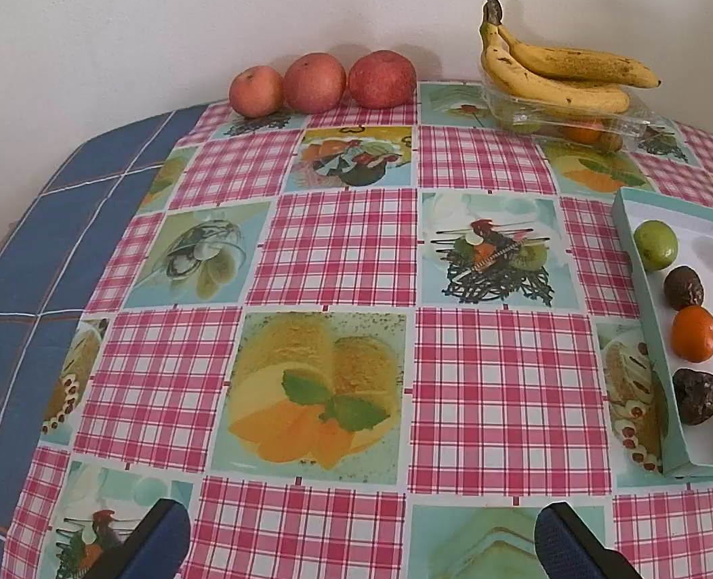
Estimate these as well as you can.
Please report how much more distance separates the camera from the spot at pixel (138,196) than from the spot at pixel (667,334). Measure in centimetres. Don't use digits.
nineteen centimetres
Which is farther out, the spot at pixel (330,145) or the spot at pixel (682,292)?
the spot at pixel (330,145)
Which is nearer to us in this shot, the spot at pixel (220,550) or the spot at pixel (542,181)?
the spot at pixel (220,550)
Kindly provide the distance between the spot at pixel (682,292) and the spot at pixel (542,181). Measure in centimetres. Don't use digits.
sixteen centimetres
